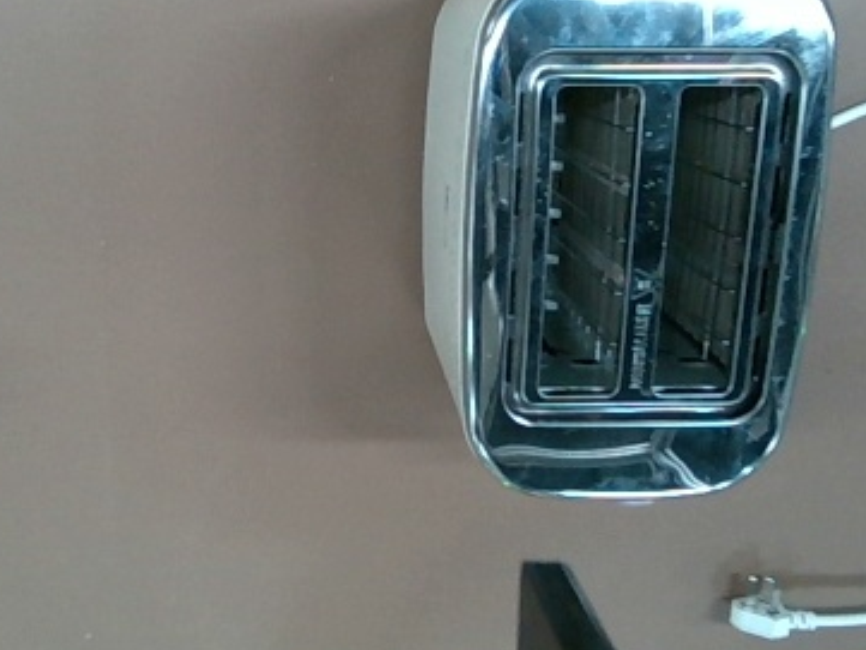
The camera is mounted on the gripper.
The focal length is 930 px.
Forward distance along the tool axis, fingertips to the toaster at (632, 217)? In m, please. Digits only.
0.243
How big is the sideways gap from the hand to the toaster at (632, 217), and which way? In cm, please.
15.0 to the right
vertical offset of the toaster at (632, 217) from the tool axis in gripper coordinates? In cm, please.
4.3 up
